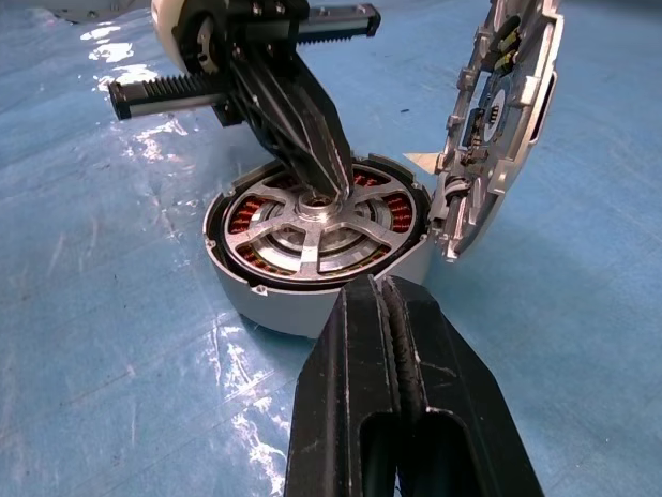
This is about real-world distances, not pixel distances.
Input: Find the distance between pixel [523, 322] and pixel [444, 219].
Output: 6.3 centimeters
Input: Distance from pixel [240, 39] to pixel [283, 23]?
Output: 1.8 centimeters
Input: Measure the straight-line distance from pixel [230, 64] to pixel [359, 201].
Output: 7.6 centimeters
Input: What's the depth to pixel [240, 39]?
Output: 16.6 centimeters
